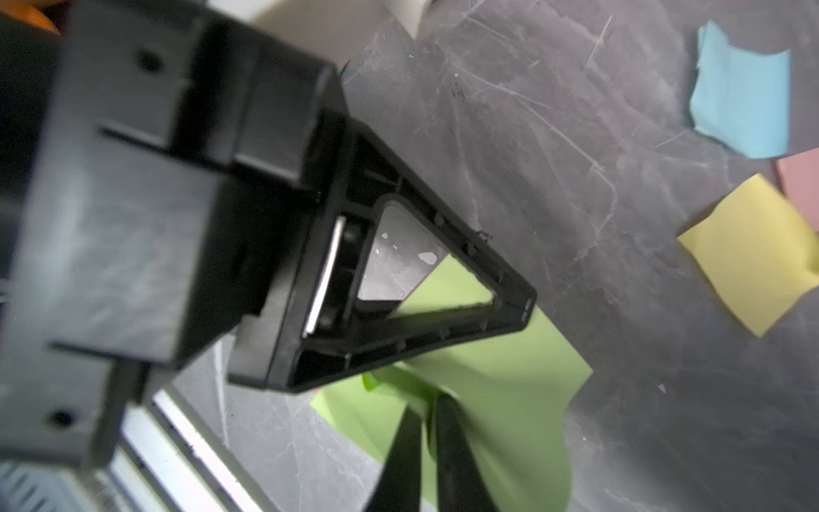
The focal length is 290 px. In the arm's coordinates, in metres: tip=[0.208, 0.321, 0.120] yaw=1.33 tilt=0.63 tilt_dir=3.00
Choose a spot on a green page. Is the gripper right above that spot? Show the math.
Green page: at (513, 377)
Spot straight below the gripper: (422, 414)
Offset right in the picture ≈ 0.032 m
Offset up in the picture ≈ 0.010 m
Picture right, in the arm's axes = (cos(yaw), sin(yaw)) = (cos(1.33), sin(1.33)) = (0.238, 0.971)
Picture up, in the arm's axes = (-sin(yaw), cos(yaw)) = (-0.971, 0.238)
Move = offset right × picture right + offset up × picture up = 0.032 × (0.238, 0.971) + 0.010 × (-0.971, 0.238) = (-0.002, 0.033) m
Target = tip + move = (0.208, 0.321) + (-0.002, 0.033) = (0.206, 0.354) m
Length of the move = √((-0.002)² + 0.033²) = 0.033 m
Lined up (within 0.02 m)? 0.033 ≥ 0.02, so no
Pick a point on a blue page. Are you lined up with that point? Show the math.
Blue page: at (740, 98)
Spot straight below the gripper: (422, 414)
Offset right in the picture ≈ 0.219 m
Offset up in the picture ≈ 0.171 m
Picture right, in the arm's axes = (cos(yaw), sin(yaw)) = (cos(1.33), sin(1.33)) = (0.238, 0.971)
Picture up, in the arm's axes = (-sin(yaw), cos(yaw)) = (-0.971, 0.238)
Move = offset right × picture right + offset up × picture up = 0.219 × (0.238, 0.971) + 0.171 × (-0.971, 0.238) = (-0.114, 0.253) m
Target = tip + move = (0.208, 0.321) + (-0.114, 0.253) = (0.094, 0.574) m
Length of the move = √((-0.114)² + 0.253²) = 0.277 m
Lined up (within 0.02 m)? 0.277 ≥ 0.02, so no
